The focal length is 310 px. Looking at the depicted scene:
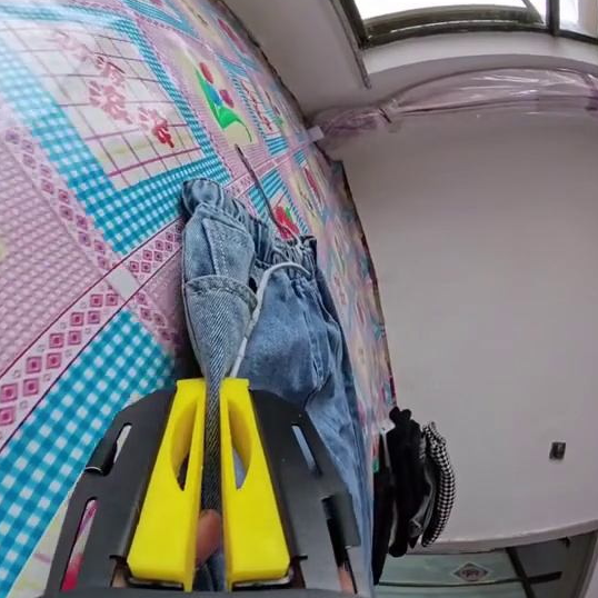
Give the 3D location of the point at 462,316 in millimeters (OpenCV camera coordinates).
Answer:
(915, 48, 1682)

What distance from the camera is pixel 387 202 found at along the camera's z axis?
1.903 m

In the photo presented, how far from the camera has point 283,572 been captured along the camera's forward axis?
0.166ft

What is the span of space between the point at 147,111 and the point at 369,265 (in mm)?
1723

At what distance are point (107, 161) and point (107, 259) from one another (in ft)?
0.257

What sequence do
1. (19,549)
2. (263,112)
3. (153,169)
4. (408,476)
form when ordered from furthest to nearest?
(408,476) > (263,112) > (153,169) > (19,549)

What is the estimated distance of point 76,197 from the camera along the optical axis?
15.0 centimetres

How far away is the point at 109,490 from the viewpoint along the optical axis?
5.7 centimetres

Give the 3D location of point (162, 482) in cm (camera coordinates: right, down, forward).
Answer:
(-3.4, 4.6, 6.5)

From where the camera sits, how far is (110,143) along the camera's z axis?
0.624 ft

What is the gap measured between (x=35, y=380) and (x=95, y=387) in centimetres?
3.3

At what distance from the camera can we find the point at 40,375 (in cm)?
10.1

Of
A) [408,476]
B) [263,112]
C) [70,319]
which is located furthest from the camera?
[408,476]

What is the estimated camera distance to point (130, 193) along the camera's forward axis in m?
0.197

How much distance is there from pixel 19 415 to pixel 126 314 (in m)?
0.087

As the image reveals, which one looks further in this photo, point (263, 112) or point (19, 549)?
point (263, 112)

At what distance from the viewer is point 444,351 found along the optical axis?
1688 mm

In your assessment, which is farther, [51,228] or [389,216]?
[389,216]

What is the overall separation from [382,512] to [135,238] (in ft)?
3.634

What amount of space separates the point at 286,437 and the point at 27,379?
0.110 m

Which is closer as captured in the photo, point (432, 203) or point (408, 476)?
point (408, 476)

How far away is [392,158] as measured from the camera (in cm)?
190.4

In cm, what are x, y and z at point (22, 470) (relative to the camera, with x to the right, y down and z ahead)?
(-10.8, 6.3, 7.7)
